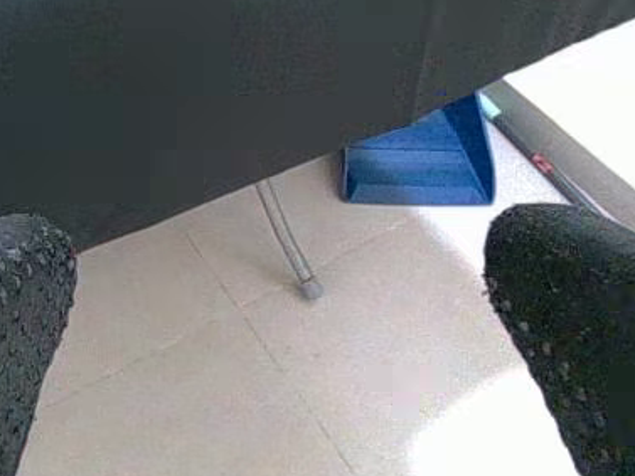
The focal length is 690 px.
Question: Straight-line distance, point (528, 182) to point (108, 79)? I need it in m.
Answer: A straight line from point (528, 182) to point (108, 79) would be 1.039 m long.

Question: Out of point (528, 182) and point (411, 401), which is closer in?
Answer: From the camera's viewpoint, the closer of point (528, 182) and point (411, 401) is point (411, 401).

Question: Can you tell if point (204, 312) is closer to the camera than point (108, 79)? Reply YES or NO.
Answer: NO

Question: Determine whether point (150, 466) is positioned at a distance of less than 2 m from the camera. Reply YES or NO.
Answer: YES

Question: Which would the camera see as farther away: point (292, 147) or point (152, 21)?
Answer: Given point (292, 147) and point (152, 21), the farther one from the lens is point (292, 147).

